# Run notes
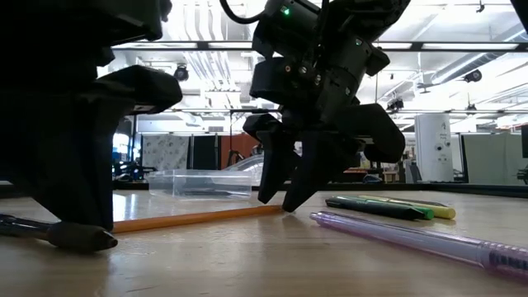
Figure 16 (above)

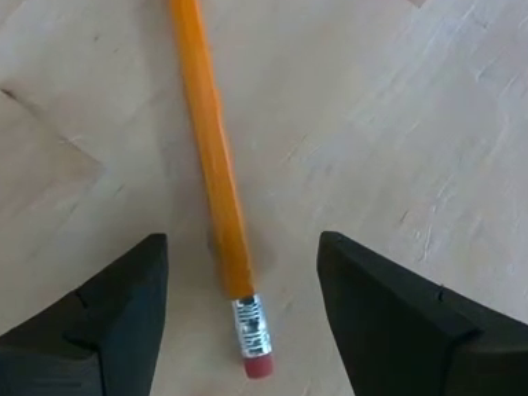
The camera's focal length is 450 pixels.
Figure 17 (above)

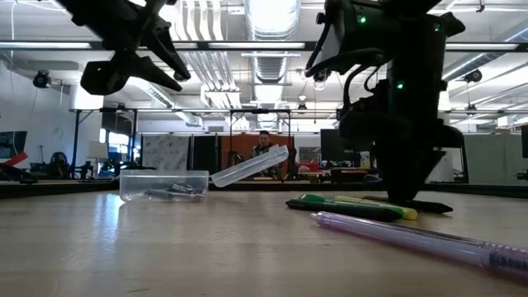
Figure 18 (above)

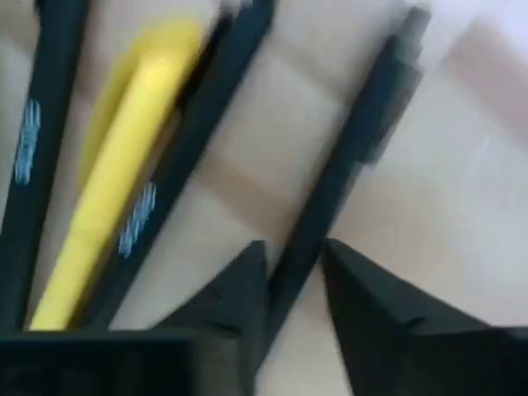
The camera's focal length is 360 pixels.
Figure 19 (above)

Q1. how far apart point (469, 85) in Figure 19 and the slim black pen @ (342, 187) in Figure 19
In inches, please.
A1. Roughly 1.8 in

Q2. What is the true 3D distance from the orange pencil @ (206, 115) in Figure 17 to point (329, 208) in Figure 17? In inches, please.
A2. Roughly 1.6 in

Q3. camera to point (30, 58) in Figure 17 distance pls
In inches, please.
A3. Roughly 4.2 in

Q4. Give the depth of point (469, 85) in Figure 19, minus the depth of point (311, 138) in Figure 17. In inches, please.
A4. -1.0 in

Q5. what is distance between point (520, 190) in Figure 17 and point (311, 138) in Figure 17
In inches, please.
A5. Roughly 2.6 in

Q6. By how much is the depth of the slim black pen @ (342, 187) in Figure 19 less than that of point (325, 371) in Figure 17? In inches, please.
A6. 1.0 in

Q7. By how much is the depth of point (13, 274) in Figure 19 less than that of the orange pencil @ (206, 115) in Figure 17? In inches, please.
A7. 0.9 in

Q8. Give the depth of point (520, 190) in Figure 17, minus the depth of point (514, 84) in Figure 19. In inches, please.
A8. 1.6 in

